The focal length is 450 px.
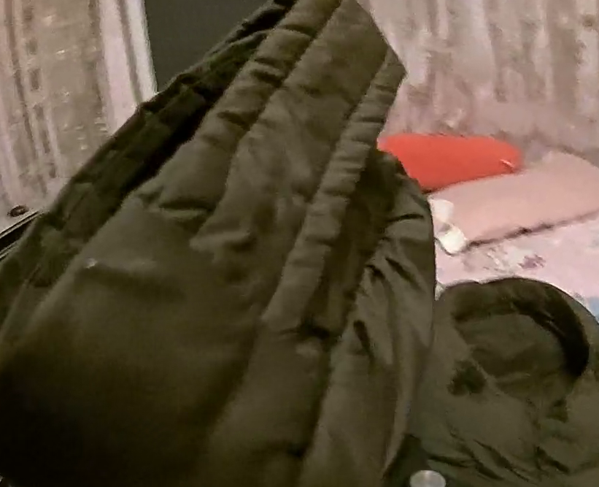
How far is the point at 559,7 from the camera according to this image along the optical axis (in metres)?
1.212

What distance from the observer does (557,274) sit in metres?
0.830

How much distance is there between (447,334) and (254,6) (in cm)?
134.5

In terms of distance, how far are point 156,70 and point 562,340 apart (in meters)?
1.540

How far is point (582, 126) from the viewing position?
4.423 feet

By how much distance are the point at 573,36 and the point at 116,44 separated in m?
1.583

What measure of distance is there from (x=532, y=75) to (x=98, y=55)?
4.830 ft

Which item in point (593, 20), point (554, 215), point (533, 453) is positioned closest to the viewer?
point (533, 453)

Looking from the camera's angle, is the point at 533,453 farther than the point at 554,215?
No

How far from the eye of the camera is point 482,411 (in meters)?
0.426

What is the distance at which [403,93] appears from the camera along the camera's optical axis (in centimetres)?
137.5

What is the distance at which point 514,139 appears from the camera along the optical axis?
4.592ft

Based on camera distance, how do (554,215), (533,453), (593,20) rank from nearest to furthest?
1. (533,453)
2. (554,215)
3. (593,20)

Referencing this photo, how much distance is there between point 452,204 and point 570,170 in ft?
1.607

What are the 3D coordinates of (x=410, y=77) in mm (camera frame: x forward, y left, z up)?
(1355, -348, 542)

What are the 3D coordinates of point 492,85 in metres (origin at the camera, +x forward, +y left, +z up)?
(1.342, -0.631, 0.544)

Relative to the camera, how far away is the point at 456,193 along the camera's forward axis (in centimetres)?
119.8

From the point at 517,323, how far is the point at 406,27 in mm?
1089

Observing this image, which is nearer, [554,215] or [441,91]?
[554,215]

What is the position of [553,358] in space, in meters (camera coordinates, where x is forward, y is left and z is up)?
(0.510, -0.334, -0.148)

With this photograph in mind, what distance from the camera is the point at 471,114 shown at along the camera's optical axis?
1386 mm

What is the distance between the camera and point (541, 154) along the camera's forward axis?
140.7 centimetres
